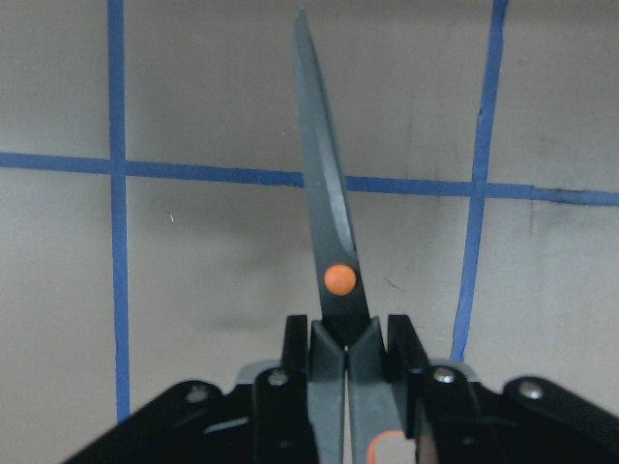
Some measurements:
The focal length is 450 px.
- Is it point [163, 218] or the closed dark blades at [323, 212] that's closer to the camera? Reply in plain English.
- Should be the closed dark blades at [323, 212].
- Is it point [104, 354] or point [161, 404] that's closer to the camera? Reply in plain English.
- Should be point [161, 404].
- Estimate the real-world distance between the closed dark blades at [323, 212] and point [554, 124]. Reply in plain English.
- Straight line: 23.3 cm.
- Checking: how far is point [74, 356] from my camera right now? Reply in plain English.
- That's 32.5 cm.
- What's the depth of point [151, 283] in this frame? Reply in plain English.
- Roughly 31.6 cm from the viewpoint.
- What is the depth value of point [144, 357]? Reply in plain English.
- 32.5 cm from the camera.
- Work out how far point [554, 124] is from the camera's viewpoint. Reply in plain English.
- Roughly 30.2 cm from the viewpoint.
